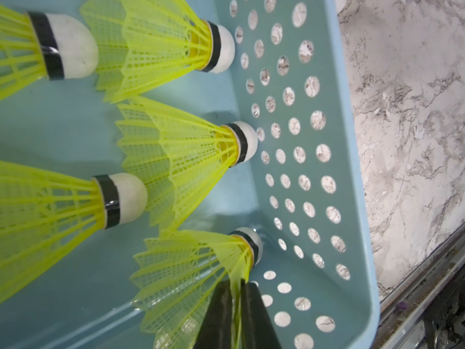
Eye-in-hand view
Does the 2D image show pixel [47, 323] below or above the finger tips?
below
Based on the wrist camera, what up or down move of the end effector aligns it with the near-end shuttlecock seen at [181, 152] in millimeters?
up by 43
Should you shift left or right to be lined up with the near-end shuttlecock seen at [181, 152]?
left
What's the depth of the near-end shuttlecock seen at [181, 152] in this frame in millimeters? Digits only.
115
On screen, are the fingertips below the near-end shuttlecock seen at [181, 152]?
yes
